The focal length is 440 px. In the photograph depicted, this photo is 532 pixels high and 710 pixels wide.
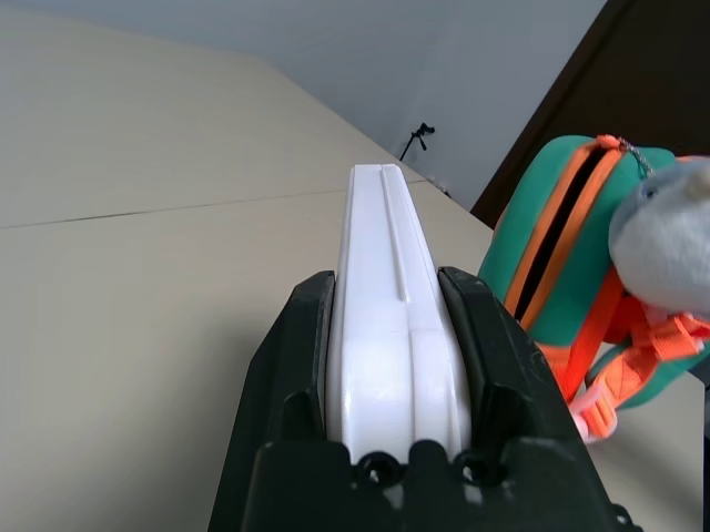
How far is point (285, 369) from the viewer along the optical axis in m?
0.083

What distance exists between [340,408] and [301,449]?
0.047ft

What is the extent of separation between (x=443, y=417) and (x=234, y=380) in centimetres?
29.1

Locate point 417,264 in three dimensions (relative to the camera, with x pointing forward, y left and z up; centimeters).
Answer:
(11.8, -1.6, 0.1)

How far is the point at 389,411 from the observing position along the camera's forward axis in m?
0.078

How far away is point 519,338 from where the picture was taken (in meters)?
0.087

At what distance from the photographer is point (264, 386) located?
81mm

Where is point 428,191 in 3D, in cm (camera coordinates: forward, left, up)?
(93.1, -15.2, 16.7)

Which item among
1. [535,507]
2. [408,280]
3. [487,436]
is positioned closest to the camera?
[535,507]

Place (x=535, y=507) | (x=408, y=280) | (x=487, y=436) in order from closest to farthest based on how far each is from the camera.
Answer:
(x=535, y=507) → (x=487, y=436) → (x=408, y=280)

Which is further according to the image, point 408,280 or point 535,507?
point 408,280

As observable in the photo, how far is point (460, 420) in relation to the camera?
0.079 meters

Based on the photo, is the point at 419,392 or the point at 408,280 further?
the point at 408,280

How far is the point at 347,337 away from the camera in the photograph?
8.9 centimetres

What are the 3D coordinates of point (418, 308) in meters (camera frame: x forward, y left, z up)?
(0.098, -0.014, -0.009)

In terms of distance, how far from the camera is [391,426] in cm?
7.7

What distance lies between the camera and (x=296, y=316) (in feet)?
0.322

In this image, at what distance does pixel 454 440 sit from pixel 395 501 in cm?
2.4

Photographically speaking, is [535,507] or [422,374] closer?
[535,507]

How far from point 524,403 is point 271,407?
1.68 inches

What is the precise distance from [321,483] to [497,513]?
0.077ft

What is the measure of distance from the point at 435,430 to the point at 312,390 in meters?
0.023

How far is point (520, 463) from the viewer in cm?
6.1
